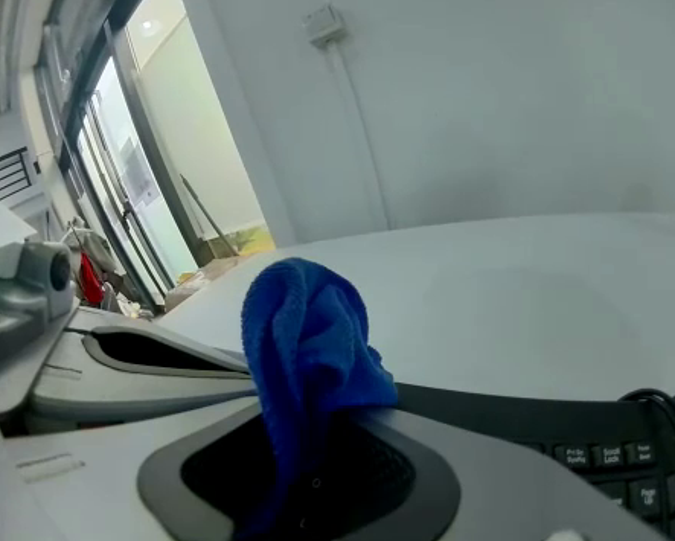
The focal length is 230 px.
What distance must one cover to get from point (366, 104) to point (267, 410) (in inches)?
23.64

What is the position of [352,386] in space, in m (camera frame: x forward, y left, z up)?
(0.088, -0.007, -0.047)

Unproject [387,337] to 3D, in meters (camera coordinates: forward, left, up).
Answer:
(0.208, -0.047, -0.061)

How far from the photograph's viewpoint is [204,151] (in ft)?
3.38

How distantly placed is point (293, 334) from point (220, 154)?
1250mm

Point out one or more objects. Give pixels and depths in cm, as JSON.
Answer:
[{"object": "cloth", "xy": [303, 334], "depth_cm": 8.8}]

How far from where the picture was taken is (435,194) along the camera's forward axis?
0.52 metres

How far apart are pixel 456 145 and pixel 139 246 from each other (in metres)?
2.40

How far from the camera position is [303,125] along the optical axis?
0.54 meters

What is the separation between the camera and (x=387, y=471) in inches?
2.38

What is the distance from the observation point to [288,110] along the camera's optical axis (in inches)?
20.83

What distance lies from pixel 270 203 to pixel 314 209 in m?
0.14

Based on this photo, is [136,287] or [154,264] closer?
[154,264]

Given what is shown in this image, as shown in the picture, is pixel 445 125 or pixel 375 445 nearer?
pixel 375 445

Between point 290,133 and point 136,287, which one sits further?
point 136,287

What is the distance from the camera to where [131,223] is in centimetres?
154.0

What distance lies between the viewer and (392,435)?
66 millimetres

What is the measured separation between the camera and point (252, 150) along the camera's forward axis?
0.60 meters
